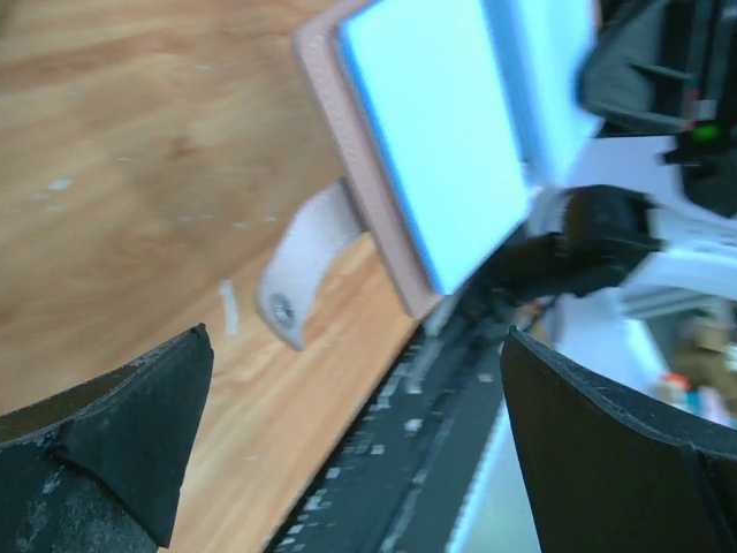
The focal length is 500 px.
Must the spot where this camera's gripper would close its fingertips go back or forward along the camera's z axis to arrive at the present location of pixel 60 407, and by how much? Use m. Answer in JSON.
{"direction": "back", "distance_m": 0.064}

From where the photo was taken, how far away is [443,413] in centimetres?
40.1

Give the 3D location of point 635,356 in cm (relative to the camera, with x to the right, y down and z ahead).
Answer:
(42.0, 12.6, 78.5)

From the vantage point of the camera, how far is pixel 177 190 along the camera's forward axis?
0.947 feet

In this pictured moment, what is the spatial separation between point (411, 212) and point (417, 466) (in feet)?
0.850

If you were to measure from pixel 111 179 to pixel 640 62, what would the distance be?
26.6cm

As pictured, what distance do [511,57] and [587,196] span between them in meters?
0.311

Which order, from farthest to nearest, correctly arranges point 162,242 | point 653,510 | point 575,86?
1. point 162,242
2. point 575,86
3. point 653,510

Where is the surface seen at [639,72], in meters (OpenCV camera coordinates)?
(0.125, -0.094, 0.230)

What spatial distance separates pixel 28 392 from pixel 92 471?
0.164 meters

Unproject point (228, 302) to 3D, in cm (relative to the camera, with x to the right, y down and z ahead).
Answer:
(-8.3, 1.5, 29.2)

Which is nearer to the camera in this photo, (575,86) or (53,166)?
(575,86)

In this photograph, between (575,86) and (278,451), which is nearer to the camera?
(575,86)

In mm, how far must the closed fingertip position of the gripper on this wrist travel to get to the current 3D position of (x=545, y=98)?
114

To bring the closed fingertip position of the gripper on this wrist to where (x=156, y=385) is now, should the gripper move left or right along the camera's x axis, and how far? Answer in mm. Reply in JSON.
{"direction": "left", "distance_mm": 42}

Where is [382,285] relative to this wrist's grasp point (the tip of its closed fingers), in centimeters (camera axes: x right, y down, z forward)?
(1.5, -1.2, 24.7)

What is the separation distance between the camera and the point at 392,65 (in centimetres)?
13.9

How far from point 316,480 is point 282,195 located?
18.9 cm

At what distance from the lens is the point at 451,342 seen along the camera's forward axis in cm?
44.0

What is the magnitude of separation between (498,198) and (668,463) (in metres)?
0.126

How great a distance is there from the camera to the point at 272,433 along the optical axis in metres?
0.287

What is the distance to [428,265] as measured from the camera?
0.560ft

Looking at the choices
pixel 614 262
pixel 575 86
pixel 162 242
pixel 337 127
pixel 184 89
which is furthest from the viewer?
pixel 614 262

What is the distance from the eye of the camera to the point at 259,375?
292mm

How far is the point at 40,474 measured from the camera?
0.067m

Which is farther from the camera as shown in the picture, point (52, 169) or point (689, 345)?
point (689, 345)

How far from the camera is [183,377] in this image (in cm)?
12.2
